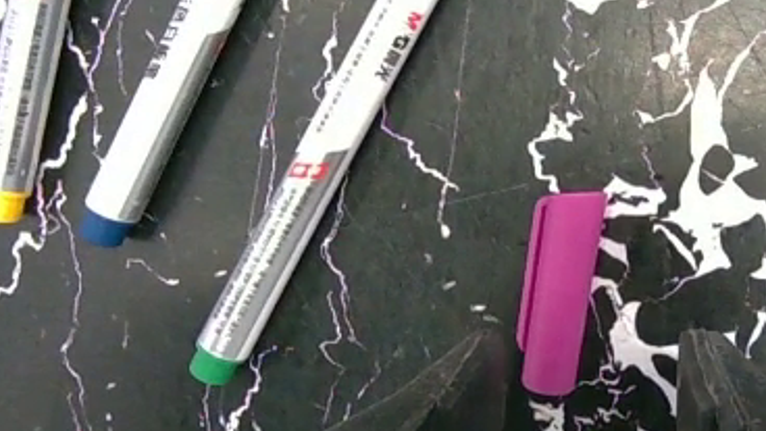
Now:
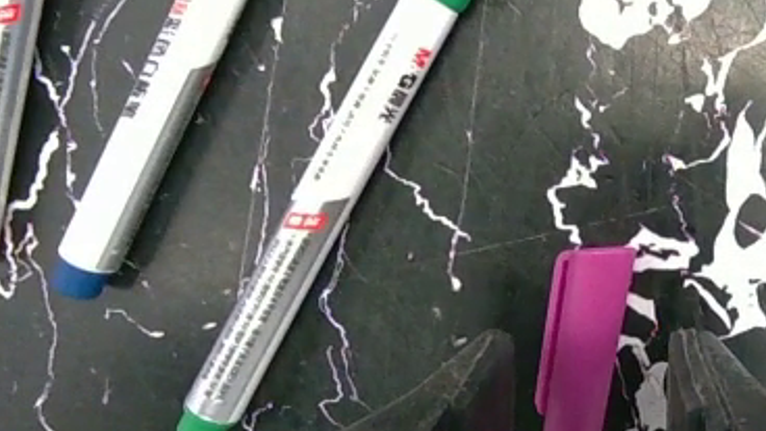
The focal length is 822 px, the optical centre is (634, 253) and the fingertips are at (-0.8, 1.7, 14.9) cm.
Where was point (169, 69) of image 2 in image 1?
[187, 34]
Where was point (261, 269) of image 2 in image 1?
[267, 215]
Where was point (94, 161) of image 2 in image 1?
[118, 121]
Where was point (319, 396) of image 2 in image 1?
[320, 338]
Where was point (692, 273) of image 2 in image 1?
[660, 219]
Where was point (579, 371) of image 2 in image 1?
[557, 310]
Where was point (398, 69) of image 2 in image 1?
[392, 31]
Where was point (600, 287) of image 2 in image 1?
[576, 232]
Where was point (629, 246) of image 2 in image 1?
[603, 194]
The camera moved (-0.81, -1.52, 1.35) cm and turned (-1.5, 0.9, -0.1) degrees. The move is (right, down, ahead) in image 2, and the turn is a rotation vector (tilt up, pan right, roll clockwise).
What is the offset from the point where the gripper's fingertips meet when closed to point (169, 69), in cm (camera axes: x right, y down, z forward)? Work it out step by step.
In image 1: (187, 34)
Lens distortion: small
With the camera's turn undone = (187, 34) rotated by (1.5, -0.9, 0.1) degrees = (167, 8)
Parallax in y = 8 − 69 = -61 px
Pixels from centre = 8 − 253 = -245 px
Depth = (focal length × move down − pixels from centre × move ahead) / parallax = (822 × (-1.52) − (-245) × 1.35) / (-61) = (-1249.44 − (-330.75)) / (-61) = -918.69 / (-61) = 15.1 cm
Right of the camera = (x − centre x) × depth / focal length = (169 − 634) × 15.1 / 822 = -8.5 cm
Down from the camera = (y − centre y) × depth / focal length = (69 − 253) × 15.1 / 822 = -3.4 cm
From the fingertips = (right, down, depth) − fingertips = (-8.5, -3.4, 15.1) − (-0.8, 1.7, 14.9) = (-7.7, -5.1, 0.2) cm
Between the fingers? no
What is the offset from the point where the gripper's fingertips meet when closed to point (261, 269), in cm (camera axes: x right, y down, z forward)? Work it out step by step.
In image 1: (267, 215)
Lens distortion: small
With the camera's turn undone = (267, 215) rotated by (1.5, -0.9, 0.1) degrees = (251, 192)
Parallax in y = 192 − 269 = -77 px
Pixels from centre = 192 − 253 = -61 px
Depth = (focal length × move down − pixels from centre × move ahead) / parallax = (822 × (-1.52) − (-61) × 1.35) / (-77) = (-1249.44 − (-82.35)) / (-77) = -1167.09 / (-77) = 15.2 cm
Right of the camera = (x − centre x) × depth / focal length = (261 − 634) × 15.2 / 822 = -6.9 cm
Down from the camera = (y − centre y) × depth / focal length = (269 − 253) × 15.2 / 822 = 0.3 cm
From the fingertips = (right, down, depth) − fingertips = (-6.9, 0.3, 15.2) − (-0.8, 1.7, 14.9) = (-6.1, -1.4, 0.3) cm
Between the fingers? no
